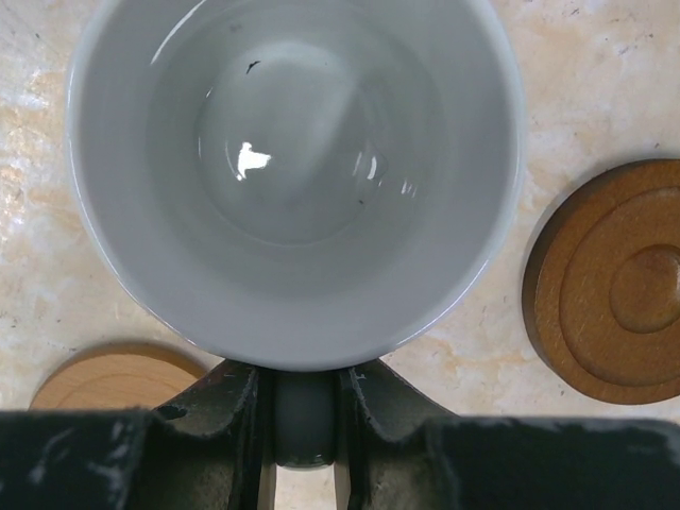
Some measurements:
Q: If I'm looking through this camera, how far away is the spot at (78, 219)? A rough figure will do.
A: Roughly 17 cm from the viewpoint.
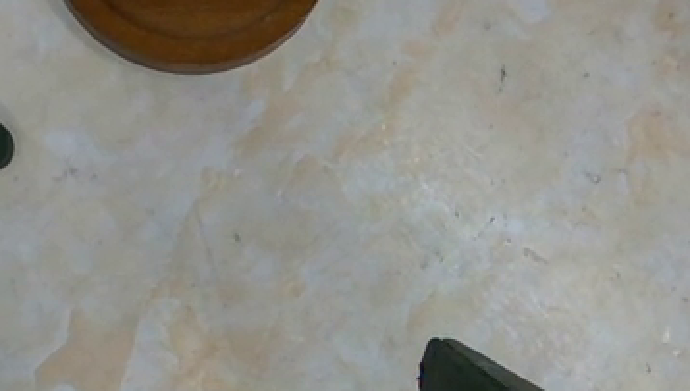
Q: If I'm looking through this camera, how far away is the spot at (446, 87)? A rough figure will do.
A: Roughly 34 cm from the viewpoint.
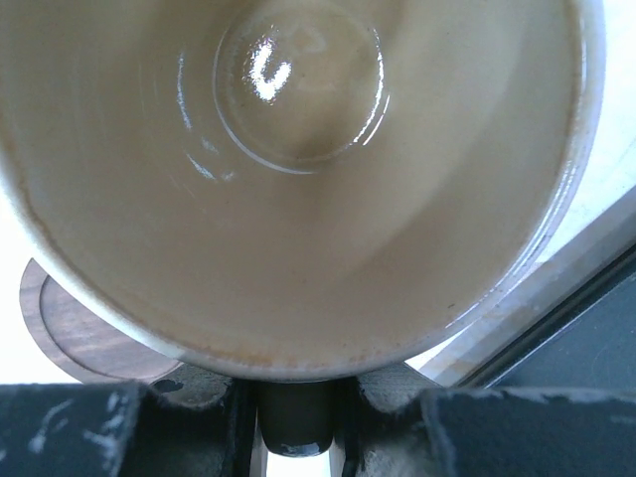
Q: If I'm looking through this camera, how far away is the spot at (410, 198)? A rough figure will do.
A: Roughly 11 cm from the viewpoint.
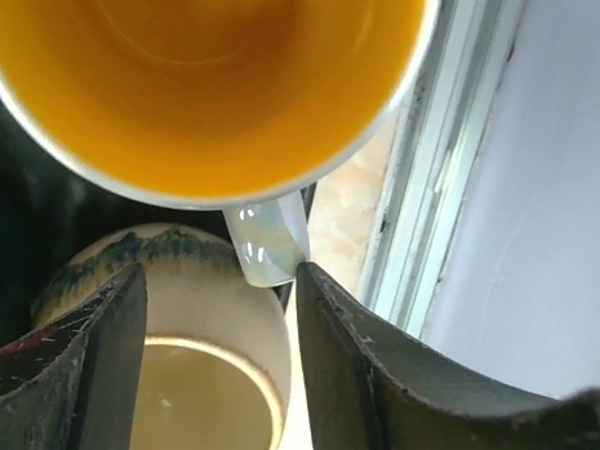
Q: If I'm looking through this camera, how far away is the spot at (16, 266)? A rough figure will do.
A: Roughly 20 cm from the viewpoint.
